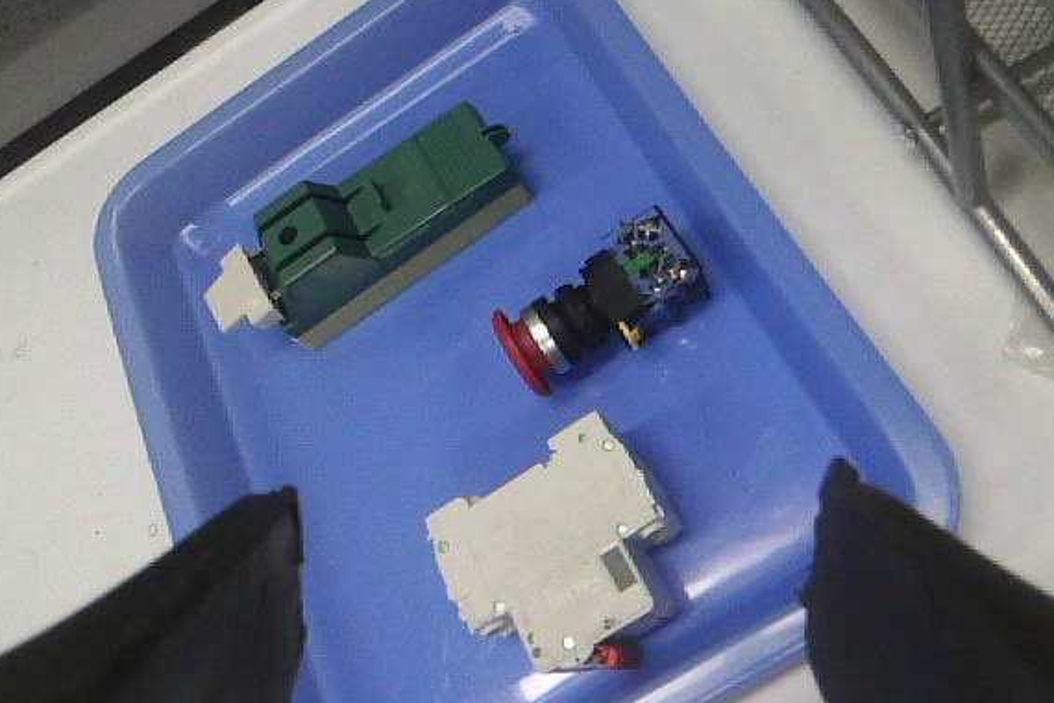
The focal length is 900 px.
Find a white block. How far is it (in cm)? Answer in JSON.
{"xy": [553, 541], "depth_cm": 29.7}
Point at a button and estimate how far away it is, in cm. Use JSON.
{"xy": [603, 296], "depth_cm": 32.3}
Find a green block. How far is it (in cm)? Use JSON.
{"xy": [379, 215], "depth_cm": 37.5}
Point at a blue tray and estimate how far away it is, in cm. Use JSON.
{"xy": [845, 380], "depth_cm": 29.2}
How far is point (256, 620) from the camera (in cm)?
9.6
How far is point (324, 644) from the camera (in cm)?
35.4
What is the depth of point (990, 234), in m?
0.307
